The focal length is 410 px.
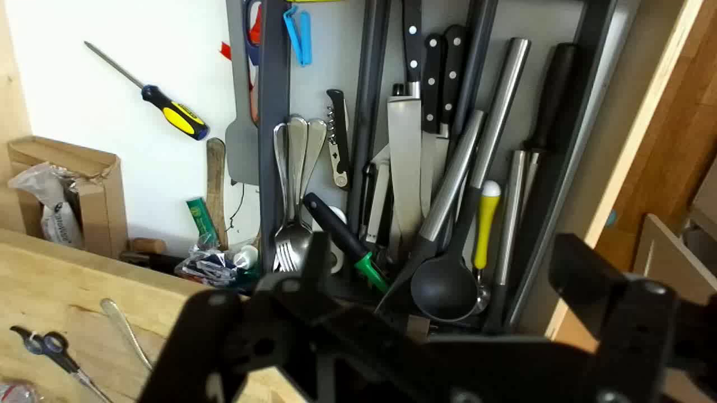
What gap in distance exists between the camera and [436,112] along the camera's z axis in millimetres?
453

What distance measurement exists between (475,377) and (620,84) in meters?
0.41

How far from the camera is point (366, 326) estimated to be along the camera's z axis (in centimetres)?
9.1

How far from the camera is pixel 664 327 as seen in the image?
0.09 m

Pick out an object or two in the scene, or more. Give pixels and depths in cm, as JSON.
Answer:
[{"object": "fork", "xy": [285, 254], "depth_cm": 55.4}, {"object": "screwdriver", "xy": [174, 114], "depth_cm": 52.6}, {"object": "spoon", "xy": [297, 235], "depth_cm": 54.9}, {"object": "ladle", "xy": [444, 288], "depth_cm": 51.3}, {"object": "corkscrew", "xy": [338, 140], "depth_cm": 49.7}]

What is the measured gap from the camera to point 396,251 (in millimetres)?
531

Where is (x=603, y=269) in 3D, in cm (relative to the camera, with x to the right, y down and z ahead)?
(7.4, 2.0, 12.7)

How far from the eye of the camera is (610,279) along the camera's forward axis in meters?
0.12

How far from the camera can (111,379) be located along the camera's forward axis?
0.50 m

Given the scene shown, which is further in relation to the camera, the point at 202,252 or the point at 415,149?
the point at 202,252

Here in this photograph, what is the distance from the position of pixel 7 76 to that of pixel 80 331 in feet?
1.23

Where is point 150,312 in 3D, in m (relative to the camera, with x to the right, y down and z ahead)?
(-0.224, 0.116, 0.437)

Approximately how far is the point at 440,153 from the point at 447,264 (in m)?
0.14

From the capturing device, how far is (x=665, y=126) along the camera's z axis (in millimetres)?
1143

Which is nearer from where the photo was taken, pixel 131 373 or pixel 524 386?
pixel 524 386

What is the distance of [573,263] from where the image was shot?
0.14 m

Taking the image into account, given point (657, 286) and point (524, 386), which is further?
point (657, 286)

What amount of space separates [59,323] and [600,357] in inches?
22.57
